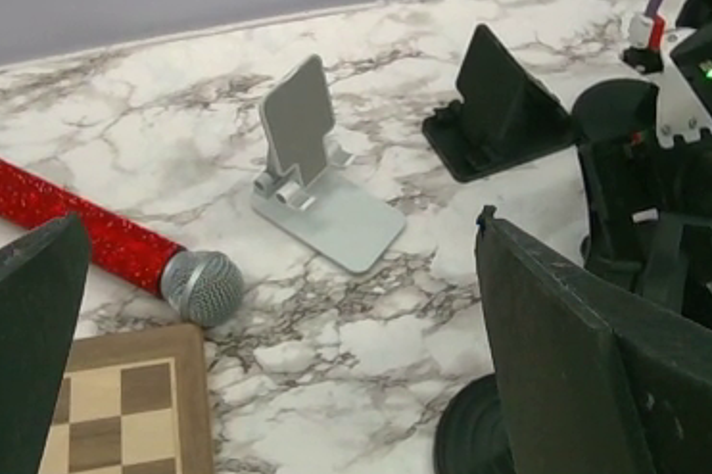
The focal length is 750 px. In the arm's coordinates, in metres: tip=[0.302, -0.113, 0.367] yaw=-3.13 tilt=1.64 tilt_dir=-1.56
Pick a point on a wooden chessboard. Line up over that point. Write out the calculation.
Wooden chessboard: pixel (119, 451)
Going straight down, the gripper lands: below the picture
Gap right in the picture ~ -0.099 m
Gap up in the picture ~ 0.083 m
Picture right, in the arm's axes = (cos(yaw), sin(yaw)) = (cos(-3.13), sin(-3.13)) = (-1.000, -0.012)
Picture up, in the arm's axes = (-sin(yaw), cos(yaw)) = (0.012, -1.000)
Move = gap right * picture right + gap up * picture up = -0.099 * (-1.000, -0.012) + 0.083 * (0.012, -1.000) = (0.100, -0.082) m
New position = tip + move = (0.302, -0.113) + (0.100, -0.082) = (0.402, -0.195) m
Distance to move = sqrt(0.100**2 + (-0.082)**2) = 0.129 m
Lined up to begin with (within 0.02 m)? 0.129 >= 0.02, so no
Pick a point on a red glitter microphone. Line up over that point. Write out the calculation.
Red glitter microphone: pixel (127, 248)
Going straight down, the gripper lands: below the picture
Gap right in the picture ~ -0.113 m
Gap up in the picture ~ 0.218 m
Picture right, in the arm's axes = (cos(yaw), sin(yaw)) = (cos(-3.13), sin(-3.13)) = (-1.000, -0.012)
Picture up, in the arm's axes = (-sin(yaw), cos(yaw)) = (0.012, -1.000)
Move = gap right * picture right + gap up * picture up = -0.113 * (-1.000, -0.012) + 0.218 * (0.012, -1.000) = (0.116, -0.217) m
New position = tip + move = (0.302, -0.113) + (0.116, -0.217) = (0.418, -0.330) m
Distance to move = sqrt(0.116**2 + (-0.217)**2) = 0.246 m
Lined up to begin with (within 0.02 m)? 0.246 >= 0.02, so no
